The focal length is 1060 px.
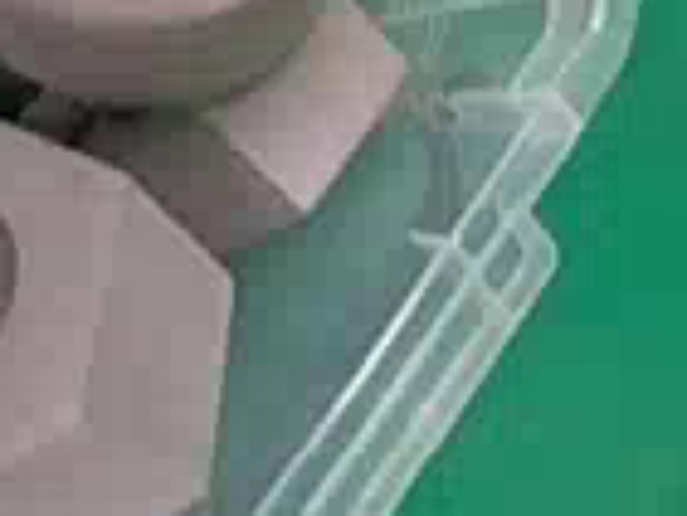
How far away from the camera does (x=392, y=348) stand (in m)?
0.225

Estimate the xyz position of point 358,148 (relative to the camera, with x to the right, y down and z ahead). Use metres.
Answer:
(0.004, -0.029, 0.284)

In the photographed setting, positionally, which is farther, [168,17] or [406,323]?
[406,323]

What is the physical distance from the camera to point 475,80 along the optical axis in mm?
266

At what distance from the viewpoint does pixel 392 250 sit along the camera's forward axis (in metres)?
0.242

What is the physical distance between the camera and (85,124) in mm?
270

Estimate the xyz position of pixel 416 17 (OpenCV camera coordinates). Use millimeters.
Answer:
(21, -68, 300)

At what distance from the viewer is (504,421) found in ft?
1.394

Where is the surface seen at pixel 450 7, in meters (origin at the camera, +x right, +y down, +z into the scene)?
(0.029, -0.069, 0.290)

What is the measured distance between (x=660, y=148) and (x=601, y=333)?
8.6 cm

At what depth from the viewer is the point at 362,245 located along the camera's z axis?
25.1 cm

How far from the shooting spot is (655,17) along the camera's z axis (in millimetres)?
455

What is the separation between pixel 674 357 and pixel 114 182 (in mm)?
336

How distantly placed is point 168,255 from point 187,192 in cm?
6.4

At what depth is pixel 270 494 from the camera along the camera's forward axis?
0.697ft

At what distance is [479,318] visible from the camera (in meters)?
0.239

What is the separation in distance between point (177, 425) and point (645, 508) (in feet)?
1.053

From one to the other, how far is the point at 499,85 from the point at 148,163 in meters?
0.089

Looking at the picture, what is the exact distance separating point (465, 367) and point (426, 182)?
45 millimetres
